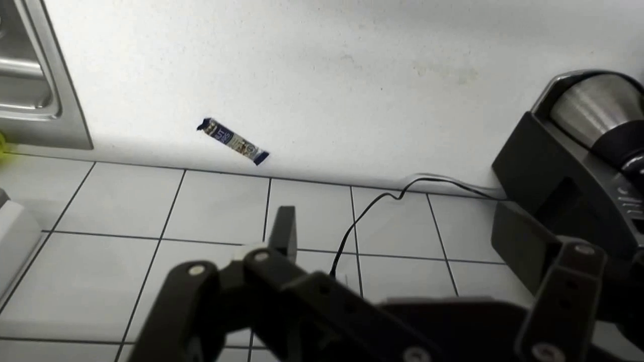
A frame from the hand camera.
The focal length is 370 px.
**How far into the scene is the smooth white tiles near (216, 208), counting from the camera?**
80.9 cm.

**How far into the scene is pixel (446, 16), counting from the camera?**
64.7 cm.

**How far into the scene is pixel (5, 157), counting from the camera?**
81.2 cm.

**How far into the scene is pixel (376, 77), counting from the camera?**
72.5 cm.

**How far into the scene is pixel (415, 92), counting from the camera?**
75.2 cm.

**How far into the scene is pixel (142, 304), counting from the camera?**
63.1 cm.

